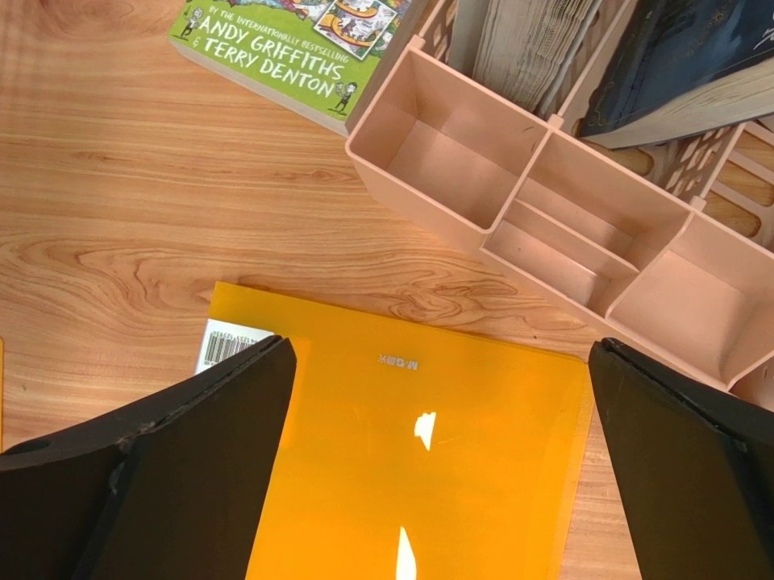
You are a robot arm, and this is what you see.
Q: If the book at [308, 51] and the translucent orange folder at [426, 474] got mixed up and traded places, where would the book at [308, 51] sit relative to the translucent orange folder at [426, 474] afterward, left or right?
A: Right.
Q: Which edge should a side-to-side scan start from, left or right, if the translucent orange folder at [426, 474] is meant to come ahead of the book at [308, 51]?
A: Right.
